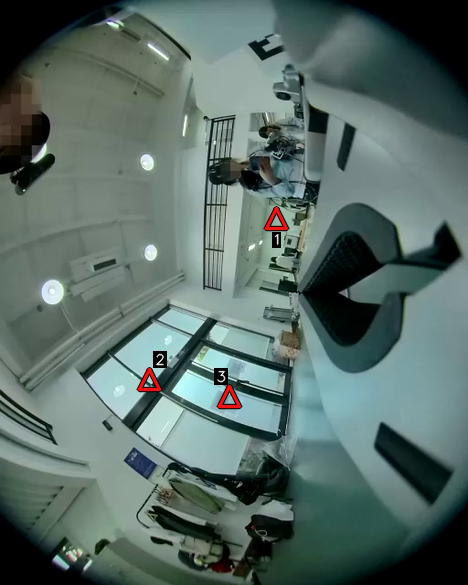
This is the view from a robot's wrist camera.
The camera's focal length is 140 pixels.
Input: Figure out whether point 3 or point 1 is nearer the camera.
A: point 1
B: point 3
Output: B
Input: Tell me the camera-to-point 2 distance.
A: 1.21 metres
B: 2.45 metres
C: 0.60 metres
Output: B
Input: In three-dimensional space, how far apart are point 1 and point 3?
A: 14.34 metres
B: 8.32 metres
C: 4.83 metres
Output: B
